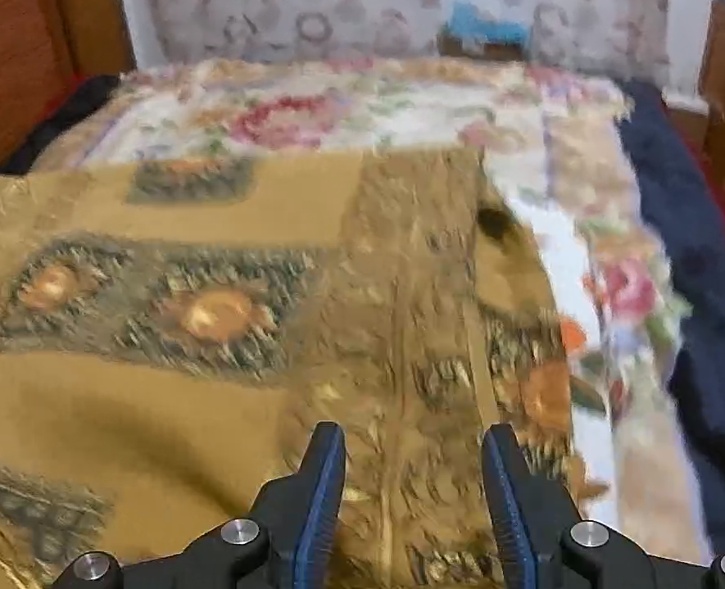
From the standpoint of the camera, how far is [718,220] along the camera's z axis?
68.1cm

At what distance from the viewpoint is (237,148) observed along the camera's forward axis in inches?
38.34

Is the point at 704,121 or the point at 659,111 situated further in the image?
the point at 704,121

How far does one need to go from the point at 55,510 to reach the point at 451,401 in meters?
0.15

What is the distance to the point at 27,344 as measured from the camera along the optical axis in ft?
0.69

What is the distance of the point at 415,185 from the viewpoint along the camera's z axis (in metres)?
0.26

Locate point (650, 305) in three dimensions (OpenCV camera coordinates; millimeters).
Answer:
(356, 13, 553)

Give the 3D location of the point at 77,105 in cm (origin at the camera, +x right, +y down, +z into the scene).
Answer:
(-76.7, -49.9, 111.7)

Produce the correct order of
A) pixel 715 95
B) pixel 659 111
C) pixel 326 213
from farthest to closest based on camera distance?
pixel 715 95, pixel 659 111, pixel 326 213

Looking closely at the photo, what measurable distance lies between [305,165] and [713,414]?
469 millimetres

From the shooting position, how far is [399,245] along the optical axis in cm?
23.0

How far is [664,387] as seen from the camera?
0.47 meters

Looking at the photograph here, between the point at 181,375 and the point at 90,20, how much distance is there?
7.078 feet

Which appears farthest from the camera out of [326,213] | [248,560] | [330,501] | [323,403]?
[326,213]

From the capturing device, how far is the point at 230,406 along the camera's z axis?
7.04 inches

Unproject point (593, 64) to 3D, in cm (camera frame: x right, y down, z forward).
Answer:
(87.2, -90.6, 166.2)

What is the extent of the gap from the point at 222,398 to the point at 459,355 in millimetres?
90

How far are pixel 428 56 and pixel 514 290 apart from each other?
6.226ft

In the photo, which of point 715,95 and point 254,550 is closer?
point 254,550

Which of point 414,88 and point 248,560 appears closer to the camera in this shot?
point 248,560

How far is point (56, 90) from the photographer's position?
3.653 feet

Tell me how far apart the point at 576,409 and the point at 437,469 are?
63 mm

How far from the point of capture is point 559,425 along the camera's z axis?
0.17 meters
